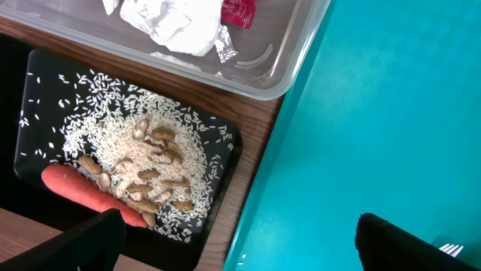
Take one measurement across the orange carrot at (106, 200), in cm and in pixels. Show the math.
True size ≈ 12.5 cm
Endpoints: (43, 171), (142, 217)
Apparent size = √((142 - 43)² + (217 - 171)²) = 109 px
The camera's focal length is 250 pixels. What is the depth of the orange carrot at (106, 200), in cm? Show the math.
Distance from the camera = focal length · true size / apparent size = 250 · 12.5 / 109 = 28.7 cm
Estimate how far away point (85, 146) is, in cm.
28.6
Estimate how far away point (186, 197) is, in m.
0.29
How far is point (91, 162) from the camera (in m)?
0.29
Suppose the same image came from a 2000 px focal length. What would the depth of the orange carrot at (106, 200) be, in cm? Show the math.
Distance from the camera = focal length · true size / apparent size = 2000 · 12.5 / 109 = 229.4 cm
